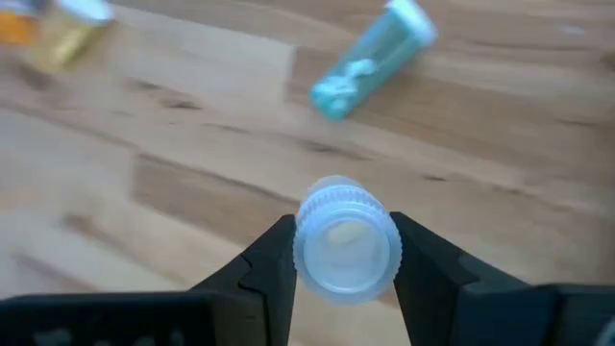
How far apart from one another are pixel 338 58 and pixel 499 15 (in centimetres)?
8.1

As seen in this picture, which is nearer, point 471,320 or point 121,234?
point 471,320

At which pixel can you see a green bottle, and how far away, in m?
[370, 60], 0.160 m

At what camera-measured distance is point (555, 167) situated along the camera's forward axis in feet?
0.510

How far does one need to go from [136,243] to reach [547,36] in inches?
11.34

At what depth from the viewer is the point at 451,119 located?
6.49 inches

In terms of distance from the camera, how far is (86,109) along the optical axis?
227mm

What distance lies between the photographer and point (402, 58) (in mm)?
153

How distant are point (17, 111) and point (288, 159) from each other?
0.231 m

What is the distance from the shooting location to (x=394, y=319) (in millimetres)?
193

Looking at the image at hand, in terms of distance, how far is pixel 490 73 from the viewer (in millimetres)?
156

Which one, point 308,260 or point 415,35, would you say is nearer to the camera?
point 308,260

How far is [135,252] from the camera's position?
238 millimetres

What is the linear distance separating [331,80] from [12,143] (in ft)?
0.895

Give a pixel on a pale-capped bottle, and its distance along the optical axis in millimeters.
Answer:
(345, 243), 90 millimeters

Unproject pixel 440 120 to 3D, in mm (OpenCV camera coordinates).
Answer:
(67, -28, 166)

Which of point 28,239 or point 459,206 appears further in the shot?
point 28,239

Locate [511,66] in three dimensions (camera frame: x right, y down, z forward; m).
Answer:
(0.098, -0.053, 0.153)

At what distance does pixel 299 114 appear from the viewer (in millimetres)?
186
